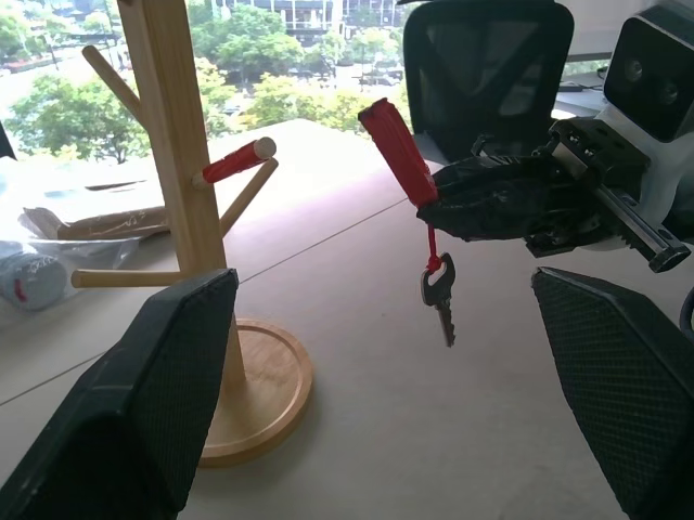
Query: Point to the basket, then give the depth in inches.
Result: No basket in view
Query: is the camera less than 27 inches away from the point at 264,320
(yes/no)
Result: Yes
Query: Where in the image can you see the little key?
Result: 440,298
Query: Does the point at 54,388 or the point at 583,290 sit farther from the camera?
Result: The point at 54,388
